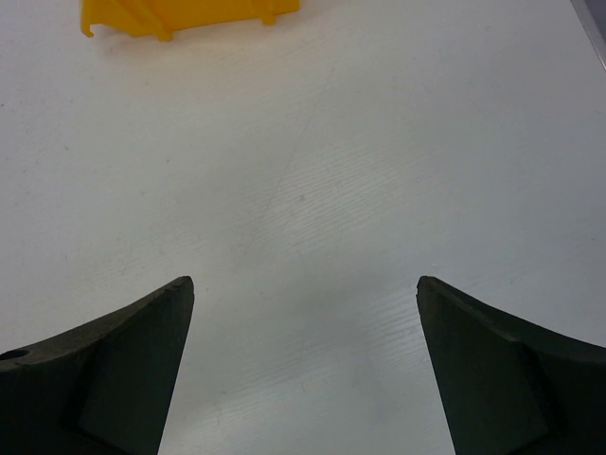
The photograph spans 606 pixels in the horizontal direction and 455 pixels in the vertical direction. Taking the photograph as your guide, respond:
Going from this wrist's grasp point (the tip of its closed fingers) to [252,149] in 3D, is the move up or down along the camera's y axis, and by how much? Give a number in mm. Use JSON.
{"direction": "up", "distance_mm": 84}

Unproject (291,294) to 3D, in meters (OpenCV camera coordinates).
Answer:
(-0.015, 0.047, 0.287)

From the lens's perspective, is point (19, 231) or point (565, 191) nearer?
point (565, 191)

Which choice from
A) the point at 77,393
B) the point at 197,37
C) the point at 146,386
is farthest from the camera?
the point at 197,37

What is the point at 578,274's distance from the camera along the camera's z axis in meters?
0.26

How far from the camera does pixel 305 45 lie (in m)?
0.29

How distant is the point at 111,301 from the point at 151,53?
208 mm

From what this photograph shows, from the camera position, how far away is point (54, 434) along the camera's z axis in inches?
2.68

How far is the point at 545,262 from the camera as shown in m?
0.27

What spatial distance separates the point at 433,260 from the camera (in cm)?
27.5

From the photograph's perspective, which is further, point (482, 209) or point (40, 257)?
point (40, 257)

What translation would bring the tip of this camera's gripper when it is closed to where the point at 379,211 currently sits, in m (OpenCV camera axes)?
(0.053, -0.034, 0.132)

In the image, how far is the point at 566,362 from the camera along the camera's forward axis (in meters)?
0.06

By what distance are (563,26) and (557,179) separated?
0.11 metres

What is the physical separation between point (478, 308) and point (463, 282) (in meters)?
0.18

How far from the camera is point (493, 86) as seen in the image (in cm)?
27.3

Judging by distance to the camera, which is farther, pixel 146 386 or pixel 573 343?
pixel 146 386

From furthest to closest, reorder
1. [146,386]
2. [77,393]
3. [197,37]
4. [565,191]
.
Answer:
[197,37] > [565,191] > [146,386] > [77,393]

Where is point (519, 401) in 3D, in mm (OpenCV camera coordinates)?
(45, 36, 79)

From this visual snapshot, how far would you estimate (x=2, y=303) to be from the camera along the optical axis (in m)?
0.32

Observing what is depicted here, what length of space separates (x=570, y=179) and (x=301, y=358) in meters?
0.24

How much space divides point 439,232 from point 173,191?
0.21m

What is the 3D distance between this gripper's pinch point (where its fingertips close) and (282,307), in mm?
145

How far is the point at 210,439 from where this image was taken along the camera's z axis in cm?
29.1

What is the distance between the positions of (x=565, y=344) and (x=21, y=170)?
0.40 m

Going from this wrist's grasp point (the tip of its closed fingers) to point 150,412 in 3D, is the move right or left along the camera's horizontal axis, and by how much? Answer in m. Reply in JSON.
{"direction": "left", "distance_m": 0.046}

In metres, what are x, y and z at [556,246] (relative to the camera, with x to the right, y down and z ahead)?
(0.177, 0.010, 0.265)
